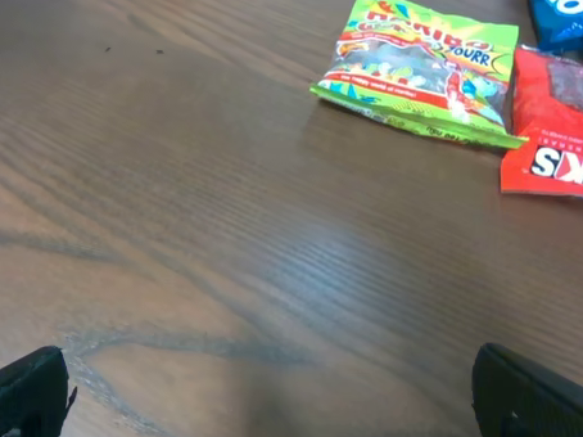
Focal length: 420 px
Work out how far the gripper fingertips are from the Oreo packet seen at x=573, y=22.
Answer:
42.4cm
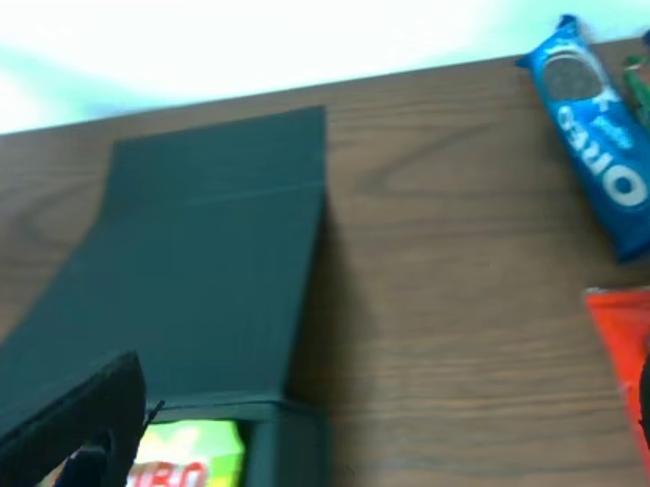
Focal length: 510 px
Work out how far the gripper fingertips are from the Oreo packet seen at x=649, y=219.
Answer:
26.4cm
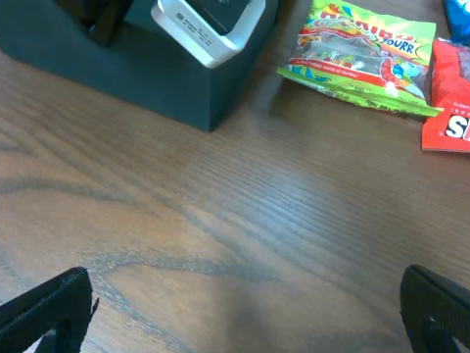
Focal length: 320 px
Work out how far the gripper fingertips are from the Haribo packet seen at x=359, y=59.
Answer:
26.7cm
